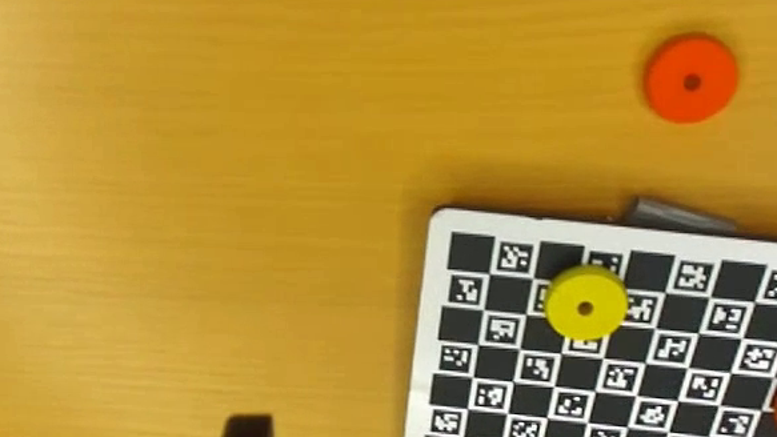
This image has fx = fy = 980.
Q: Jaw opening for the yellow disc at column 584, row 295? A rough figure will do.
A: Around 4 cm across.
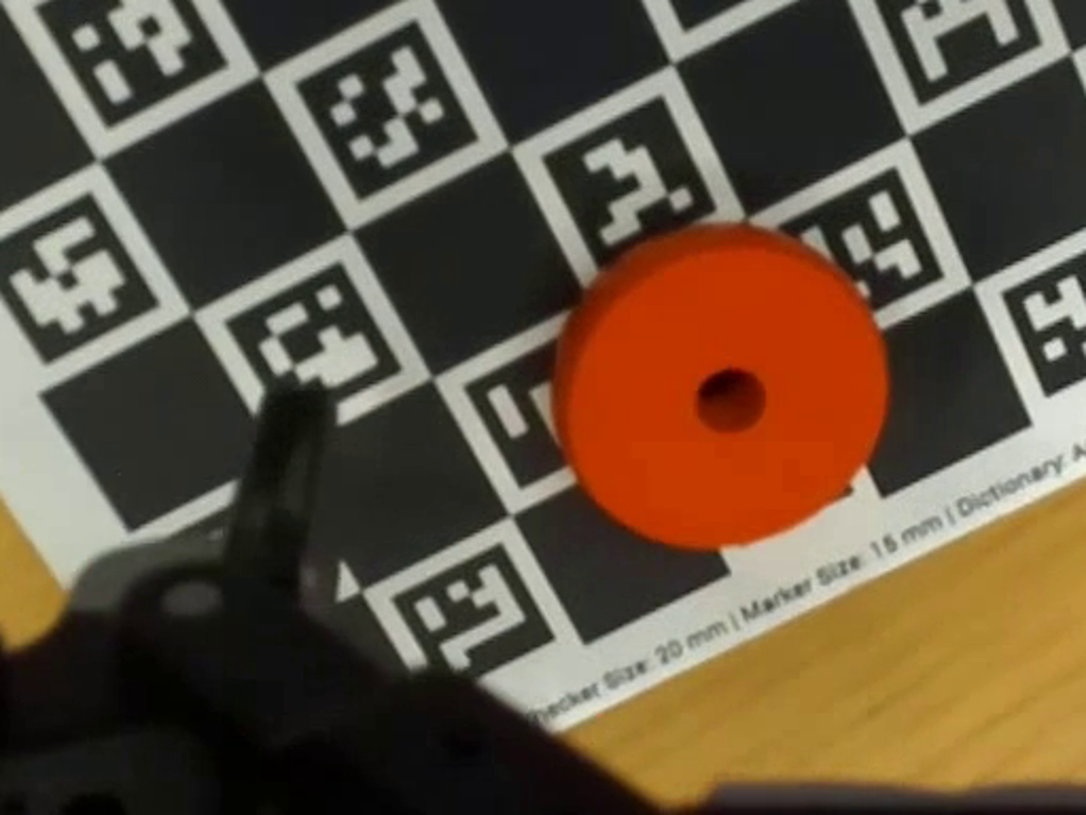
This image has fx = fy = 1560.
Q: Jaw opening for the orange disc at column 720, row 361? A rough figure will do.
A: Around 4 cm across.
